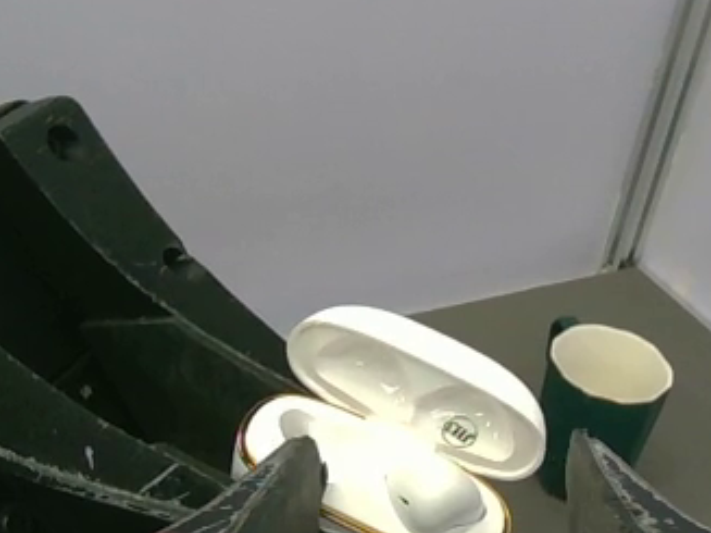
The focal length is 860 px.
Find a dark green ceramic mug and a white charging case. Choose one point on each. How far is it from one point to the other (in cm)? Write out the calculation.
Dark green ceramic mug: pixel (607, 379), depth ≈ 60.4 cm
White charging case: pixel (401, 388), depth ≈ 16.4 cm
Difference across the image ≈ 11.5 cm
Depth difference = 60.4 - 16.4 = 44.0 cm
Straight-line distance = sqrt(difference across the image^2 + depth difference^2) = sqrt(11.5^2 + 44.0^2) = 45.5 cm
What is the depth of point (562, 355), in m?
0.59
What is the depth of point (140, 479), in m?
0.15
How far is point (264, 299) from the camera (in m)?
0.75
